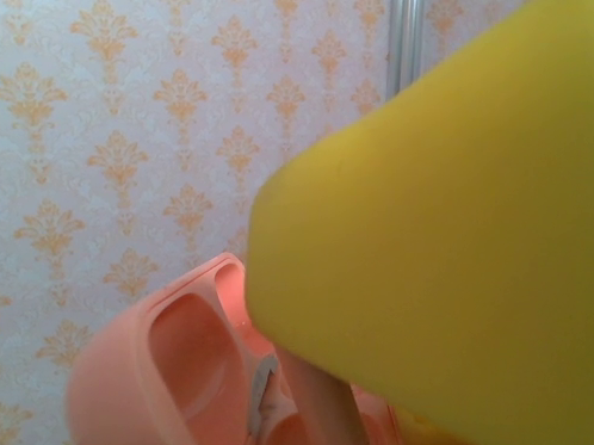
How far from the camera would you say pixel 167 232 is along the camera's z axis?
539 millimetres

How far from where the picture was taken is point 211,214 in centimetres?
56.9

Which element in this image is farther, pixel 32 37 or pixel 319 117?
pixel 319 117

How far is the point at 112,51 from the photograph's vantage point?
0.469m

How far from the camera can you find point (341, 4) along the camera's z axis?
0.631 m

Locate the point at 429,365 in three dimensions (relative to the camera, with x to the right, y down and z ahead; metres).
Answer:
(0.009, 0.009, 0.030)

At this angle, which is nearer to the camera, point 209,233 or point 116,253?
point 116,253

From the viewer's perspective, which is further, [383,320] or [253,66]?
[253,66]

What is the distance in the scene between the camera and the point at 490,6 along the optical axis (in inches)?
23.64

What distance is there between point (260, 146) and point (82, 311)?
0.277m

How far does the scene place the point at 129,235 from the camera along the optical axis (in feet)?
1.681

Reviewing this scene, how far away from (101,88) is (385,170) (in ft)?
1.613

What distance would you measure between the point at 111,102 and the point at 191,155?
0.100 meters

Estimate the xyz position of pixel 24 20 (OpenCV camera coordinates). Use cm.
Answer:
(-23.4, -17.3, 42.2)

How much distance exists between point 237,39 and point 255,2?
4.9 centimetres

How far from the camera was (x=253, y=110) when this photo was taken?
1.897 feet

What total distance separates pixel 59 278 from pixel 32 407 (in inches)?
5.35

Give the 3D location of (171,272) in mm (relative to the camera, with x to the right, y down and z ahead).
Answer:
(-145, 58, 550)

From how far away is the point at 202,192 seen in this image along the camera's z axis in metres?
0.556

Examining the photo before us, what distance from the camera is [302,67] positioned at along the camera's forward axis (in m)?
0.610

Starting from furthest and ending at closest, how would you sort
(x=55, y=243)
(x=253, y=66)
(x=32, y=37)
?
(x=253, y=66)
(x=55, y=243)
(x=32, y=37)

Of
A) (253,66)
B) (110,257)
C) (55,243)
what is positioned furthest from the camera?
(253,66)

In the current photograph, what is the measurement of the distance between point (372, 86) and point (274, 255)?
69.2cm
